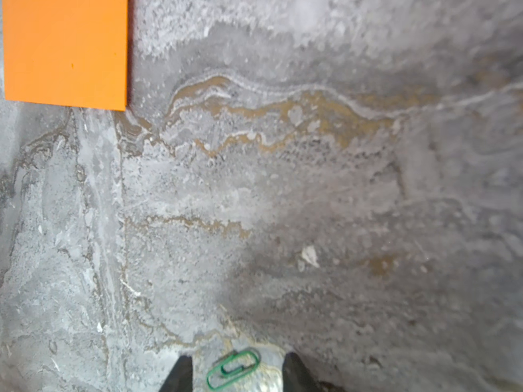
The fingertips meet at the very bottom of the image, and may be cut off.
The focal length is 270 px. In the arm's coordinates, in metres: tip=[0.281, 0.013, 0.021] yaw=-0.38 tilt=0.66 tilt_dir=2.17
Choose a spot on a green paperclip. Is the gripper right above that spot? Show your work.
Green paperclip: pixel (230, 375)
Spot straight below the gripper: (257, 354)
Offset right in the image ≈ -0.013 m
Offset up in the image ≈ -0.014 m
Image right, in the arm's axes = (cos(yaw), sin(yaw)) = (cos(-0.38), sin(-0.38)) = (0.929, -0.371)
Image up, in the arm's axes = (-sin(yaw), cos(yaw)) = (0.371, 0.929)
Move = offset right · image right + offset up · image up = -0.013 · (0.929, -0.371) + (-0.014) · (0.371, 0.929) = (-0.017, -0.008) m
Target = tip + move = (0.281, 0.013) + (-0.017, -0.008) = (0.264, 0.005) m
Distance to move = √((-0.017)² + (-0.008)²) = 0.019 m
Lined up (within 0.02 m)? 0.019 < 0.02, so yes
